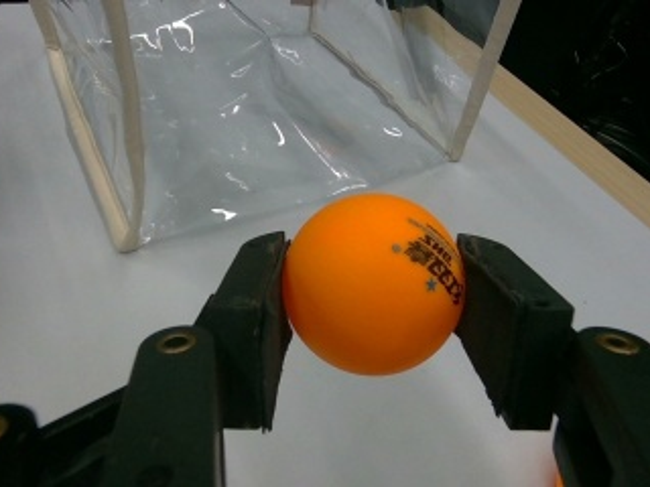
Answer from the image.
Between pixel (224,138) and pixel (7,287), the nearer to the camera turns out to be pixel (7,287).
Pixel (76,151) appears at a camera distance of 27 cm.
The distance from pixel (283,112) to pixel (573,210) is 23 cm.
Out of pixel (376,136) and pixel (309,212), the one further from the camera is pixel (376,136).
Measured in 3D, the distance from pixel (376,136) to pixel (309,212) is 10 cm.
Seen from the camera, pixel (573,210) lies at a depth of 32 cm.
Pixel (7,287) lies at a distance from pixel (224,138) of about 15 cm.
